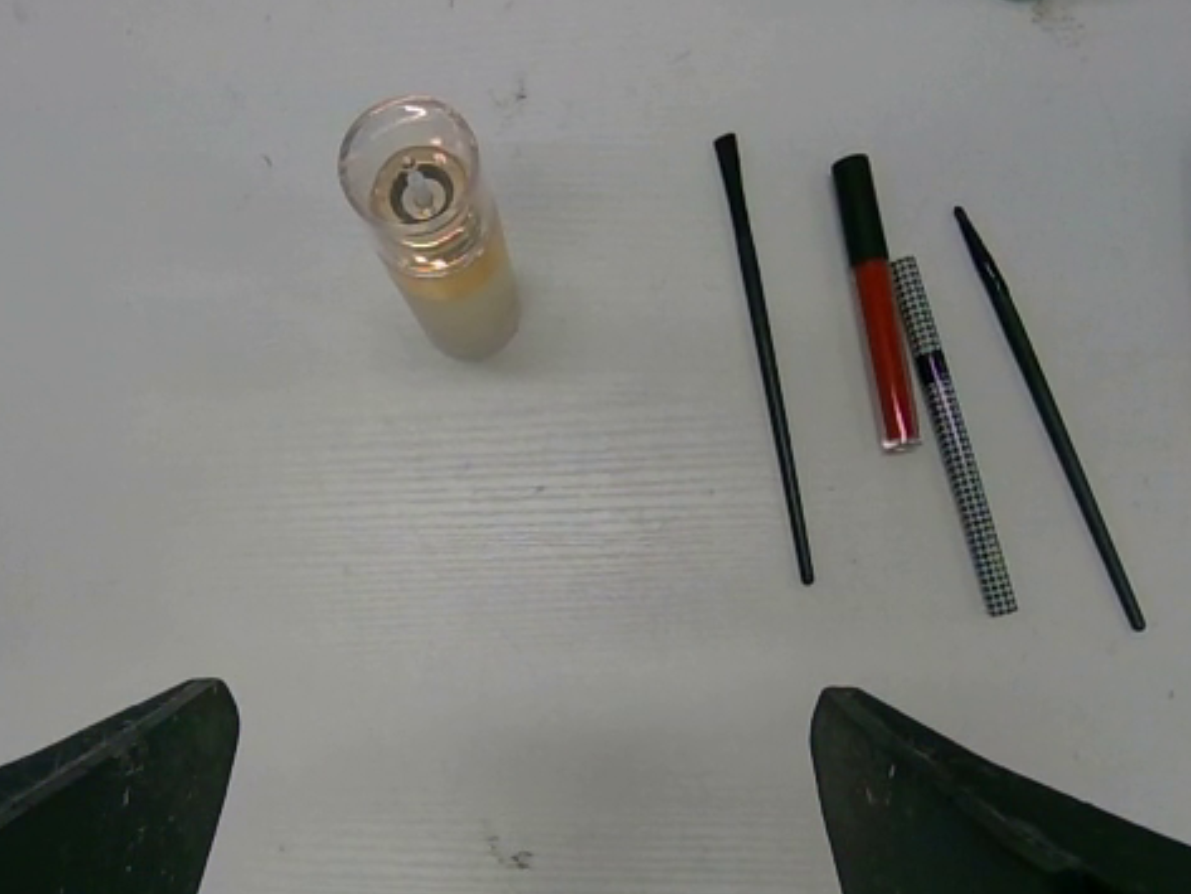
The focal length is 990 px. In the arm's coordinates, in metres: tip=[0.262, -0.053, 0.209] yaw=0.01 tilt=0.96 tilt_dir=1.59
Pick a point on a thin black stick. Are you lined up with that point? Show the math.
Thin black stick: at (728, 139)
Going straight down, the gripper lands at: (552, 682)
Gap right in the image ≈ 0.063 m
Gap up in the image ≈ 0.192 m
Image right, in the arm's axes = (cos(yaw), sin(yaw)) = (cos(0.01), sin(0.01)) = (1.000, 0.010)
Image up, in the arm's axes = (-sin(yaw), cos(yaw)) = (-0.010, 1.000)
Move = gap right × image right + gap up × image up = 0.063 × (1.000, 0.010) + 0.192 × (-0.010, 1.000) = (0.061, 0.193) m
Goal = tip + move = (0.262, -0.053) + (0.061, 0.193) = (0.323, 0.140) m
Length of the move = √(0.061² + 0.193²) = 0.202 m
Lined up (within 0.02 m)? 0.202 ≥ 0.02, so no
